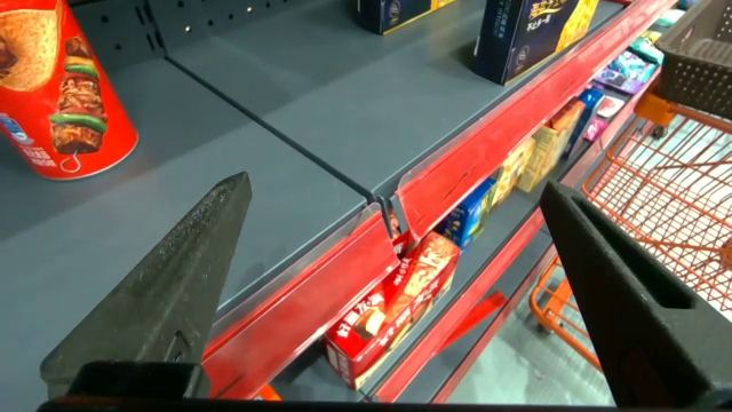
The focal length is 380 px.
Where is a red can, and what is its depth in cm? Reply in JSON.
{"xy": [64, 120], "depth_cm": 22.7}
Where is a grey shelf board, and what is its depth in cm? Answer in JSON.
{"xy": [367, 96], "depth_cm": 31.8}
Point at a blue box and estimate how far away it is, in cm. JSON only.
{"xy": [461, 227], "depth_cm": 66.4}
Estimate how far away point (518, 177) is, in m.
0.817
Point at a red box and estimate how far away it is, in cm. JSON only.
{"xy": [370, 332], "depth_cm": 50.5}
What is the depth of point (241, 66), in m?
0.350
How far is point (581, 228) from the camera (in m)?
0.103
